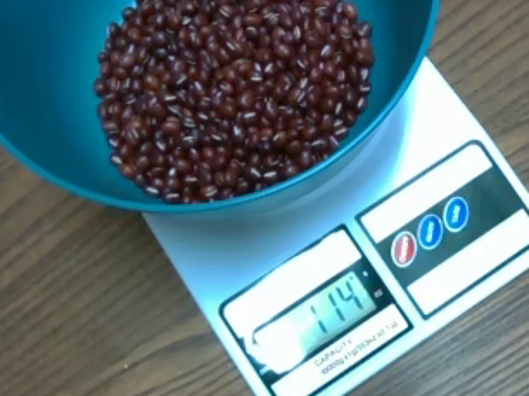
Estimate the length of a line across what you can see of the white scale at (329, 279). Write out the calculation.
Real size: about 15.2 cm
Edges: (212, 326), (494, 143)
Apparent size = sqrt((494 - 212)^2 + (326 - 143)^2) = 336 px
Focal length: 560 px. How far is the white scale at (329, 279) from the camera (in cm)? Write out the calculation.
Depth = focal length * real size / apparent size = 560 * 15.2 / 336 = 25.3 cm
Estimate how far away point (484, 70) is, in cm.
28.8
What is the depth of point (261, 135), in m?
0.226
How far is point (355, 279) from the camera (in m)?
0.250
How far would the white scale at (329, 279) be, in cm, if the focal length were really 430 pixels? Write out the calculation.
Depth = focal length * real size / apparent size = 430 * 15.2 / 336 = 19.5 cm
